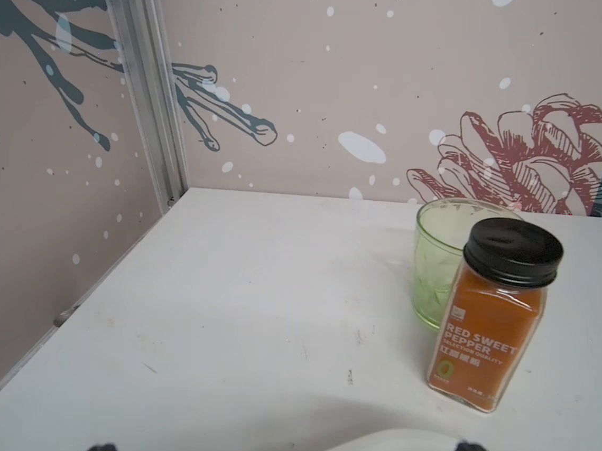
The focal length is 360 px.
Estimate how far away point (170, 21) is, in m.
0.435
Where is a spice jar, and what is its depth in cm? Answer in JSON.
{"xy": [512, 254], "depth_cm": 17.3}
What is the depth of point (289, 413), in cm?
22.8
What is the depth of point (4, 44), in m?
0.292
